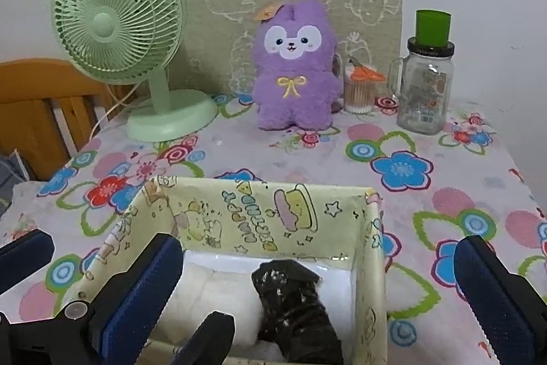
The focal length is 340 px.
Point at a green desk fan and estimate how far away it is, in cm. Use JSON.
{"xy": [118, 5], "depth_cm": 36.3}
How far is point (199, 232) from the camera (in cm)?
29.5
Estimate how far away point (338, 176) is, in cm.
43.6
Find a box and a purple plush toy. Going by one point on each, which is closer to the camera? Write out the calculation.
Box: at (327, 223), depth ≈ 27.4 cm
Purple plush toy: at (297, 88), depth ≈ 51.0 cm
Comparison: 27.4 < 51.0
Answer: box
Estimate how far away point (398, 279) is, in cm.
29.5
